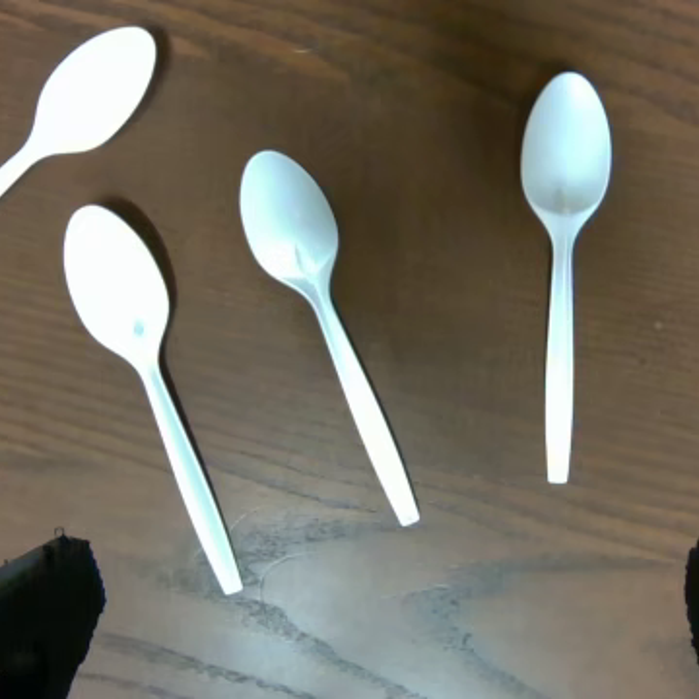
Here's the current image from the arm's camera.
<question>When the white handle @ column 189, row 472 is dragged toward the photo's centre, which side of it leads, right or left?</question>
<answer>right</answer>
<question>Would the white handle be on the left or right hand side of a person facing the camera head-on?</question>
<answer>right</answer>
